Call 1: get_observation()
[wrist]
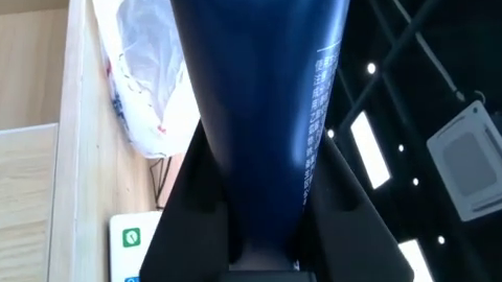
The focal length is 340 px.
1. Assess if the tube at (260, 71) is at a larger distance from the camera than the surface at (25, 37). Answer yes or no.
no
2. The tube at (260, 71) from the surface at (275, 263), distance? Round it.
roughly 6 cm
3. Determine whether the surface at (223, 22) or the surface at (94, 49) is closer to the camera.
That's the surface at (223, 22).
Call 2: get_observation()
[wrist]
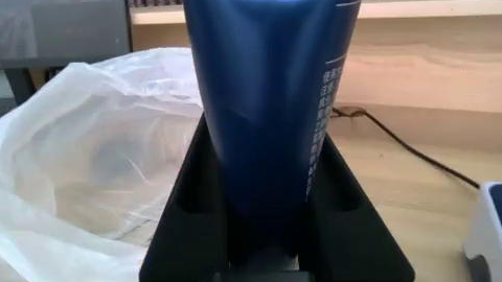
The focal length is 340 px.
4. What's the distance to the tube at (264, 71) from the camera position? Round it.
Around 5 cm.
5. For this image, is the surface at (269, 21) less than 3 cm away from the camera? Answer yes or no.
no
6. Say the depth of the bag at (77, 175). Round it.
38 cm, roughly.
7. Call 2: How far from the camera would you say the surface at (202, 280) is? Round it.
The surface at (202, 280) sits about 6 cm away.
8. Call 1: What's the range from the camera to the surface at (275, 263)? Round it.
Roughly 10 cm from the viewpoint.
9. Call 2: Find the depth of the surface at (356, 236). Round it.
It's 7 cm away.
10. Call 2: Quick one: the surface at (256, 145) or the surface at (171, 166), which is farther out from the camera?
I think the surface at (171, 166).
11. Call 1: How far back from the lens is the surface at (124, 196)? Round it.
I'd say 45 cm.
